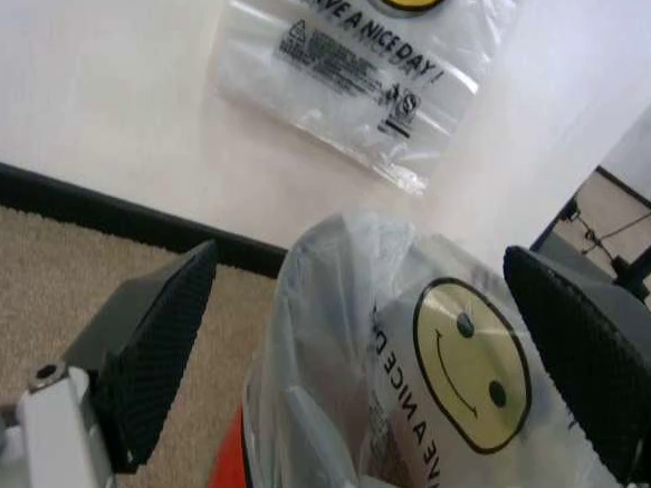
which one is more distant pixel (246, 350) or pixel (6, 99)
(a) pixel (6, 99) (b) pixel (246, 350)
(b)
Is the distance from the camera to pixel (403, 232) greater than the distance to pixel (249, 276)?
(a) Yes (b) No
(b)
Give me the depth of pixel (150, 232).
(a) 12.5 in (b) 7.4 in (c) 21.2 in (d) 4.4 in
(c)
what depth is pixel (247, 191) at
(a) 21.1 in (b) 71.3 in (c) 38.8 in
(a)
Give the depth of pixel (176, 94) relative to the camera.
(a) 9.4 in (b) 32.6 in (c) 17.5 in
(c)
how far apart pixel (150, 232) and pixel (247, 191)
(a) 8.9 in (b) 5.9 in
(b)
